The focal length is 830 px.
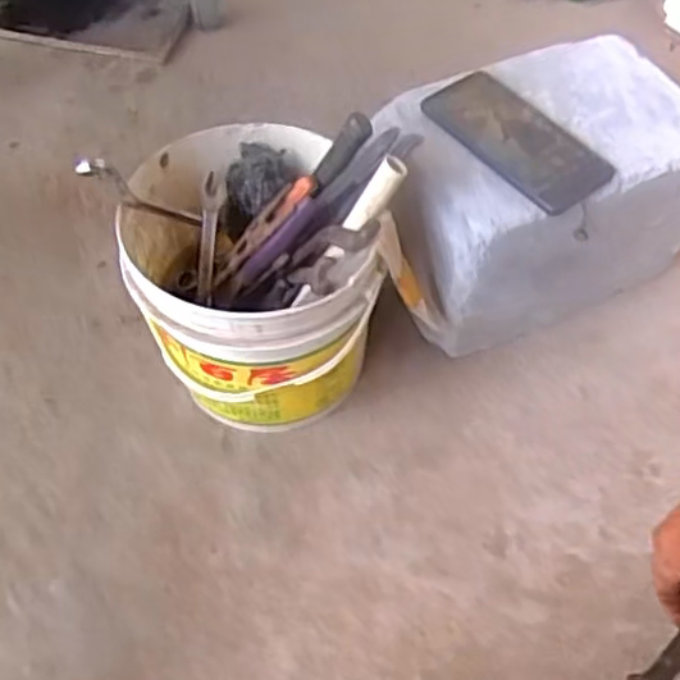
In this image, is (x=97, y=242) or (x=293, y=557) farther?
(x=97, y=242)

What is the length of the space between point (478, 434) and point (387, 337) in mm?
129

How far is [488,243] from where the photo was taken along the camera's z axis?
0.659 m

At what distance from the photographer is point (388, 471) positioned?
72.0 cm

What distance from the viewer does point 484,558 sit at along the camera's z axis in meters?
0.681

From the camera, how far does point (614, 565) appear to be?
26.59 inches

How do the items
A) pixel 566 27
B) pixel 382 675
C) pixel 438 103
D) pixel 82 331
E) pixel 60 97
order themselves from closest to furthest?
1. pixel 382 675
2. pixel 438 103
3. pixel 82 331
4. pixel 60 97
5. pixel 566 27

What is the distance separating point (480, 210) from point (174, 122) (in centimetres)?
47.5

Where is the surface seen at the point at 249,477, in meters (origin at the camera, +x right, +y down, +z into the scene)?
(-0.077, 0.117, 0.717)

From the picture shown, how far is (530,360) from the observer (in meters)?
0.790

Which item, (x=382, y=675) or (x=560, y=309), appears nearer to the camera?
(x=382, y=675)

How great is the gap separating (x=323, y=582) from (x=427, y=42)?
758 mm

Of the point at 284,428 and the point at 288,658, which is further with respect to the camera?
the point at 284,428

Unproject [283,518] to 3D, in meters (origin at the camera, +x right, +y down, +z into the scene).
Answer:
(-0.047, 0.148, 0.701)

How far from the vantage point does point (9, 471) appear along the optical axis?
0.715 metres

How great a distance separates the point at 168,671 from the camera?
2.075 ft

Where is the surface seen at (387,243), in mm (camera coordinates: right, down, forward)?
(36, -72, 626)

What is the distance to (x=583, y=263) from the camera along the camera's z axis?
766 millimetres

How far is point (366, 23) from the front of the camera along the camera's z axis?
113.3 centimetres

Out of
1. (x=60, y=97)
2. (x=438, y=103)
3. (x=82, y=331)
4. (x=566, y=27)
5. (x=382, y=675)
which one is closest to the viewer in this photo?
(x=382, y=675)

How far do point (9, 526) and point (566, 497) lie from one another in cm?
46.2

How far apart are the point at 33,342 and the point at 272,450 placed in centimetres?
25.3

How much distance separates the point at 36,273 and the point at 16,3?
395 mm
